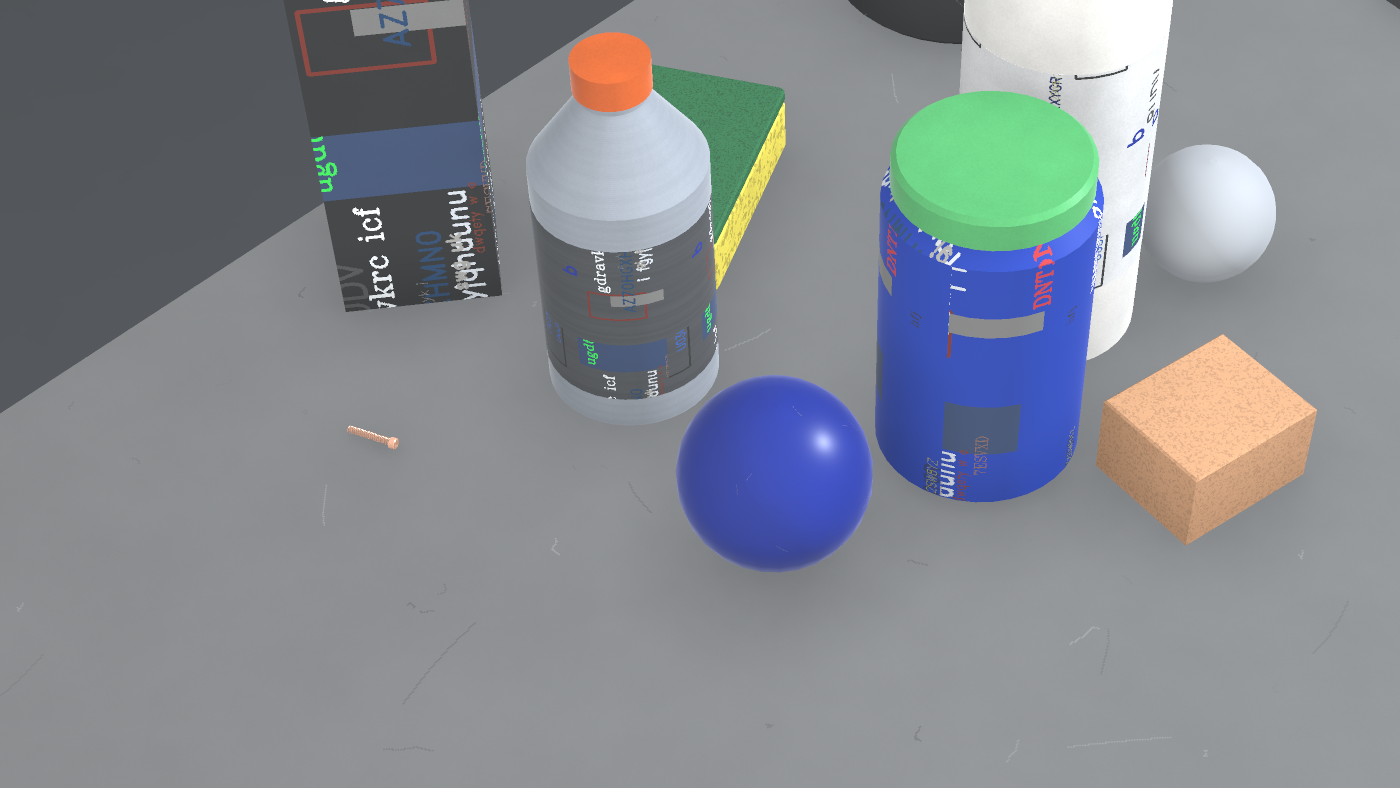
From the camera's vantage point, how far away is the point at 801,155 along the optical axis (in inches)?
41.86

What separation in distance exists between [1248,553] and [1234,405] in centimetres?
5.6

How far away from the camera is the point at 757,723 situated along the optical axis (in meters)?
0.849

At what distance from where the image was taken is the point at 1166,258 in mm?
974

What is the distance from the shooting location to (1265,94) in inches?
42.55

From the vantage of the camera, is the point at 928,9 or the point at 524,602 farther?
the point at 928,9

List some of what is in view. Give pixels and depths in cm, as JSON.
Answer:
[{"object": "bolt", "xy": [374, 437], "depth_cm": 94.9}, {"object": "jar", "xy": [985, 294], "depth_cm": 83.1}]

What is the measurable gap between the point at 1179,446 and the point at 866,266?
182mm

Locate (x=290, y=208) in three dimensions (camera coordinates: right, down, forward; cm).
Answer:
(-37.0, -16.8, 215.7)

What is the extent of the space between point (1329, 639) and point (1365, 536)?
0.175 feet

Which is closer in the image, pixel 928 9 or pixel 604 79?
pixel 604 79

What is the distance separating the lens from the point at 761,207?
104.0cm

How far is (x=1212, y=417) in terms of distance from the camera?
893 millimetres

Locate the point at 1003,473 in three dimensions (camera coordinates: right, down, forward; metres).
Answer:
(0.114, 0.030, 0.899)

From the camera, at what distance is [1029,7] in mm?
843

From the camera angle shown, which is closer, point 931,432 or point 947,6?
point 931,432

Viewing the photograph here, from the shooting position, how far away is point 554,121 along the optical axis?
0.887 meters

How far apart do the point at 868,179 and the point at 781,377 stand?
20.1 centimetres
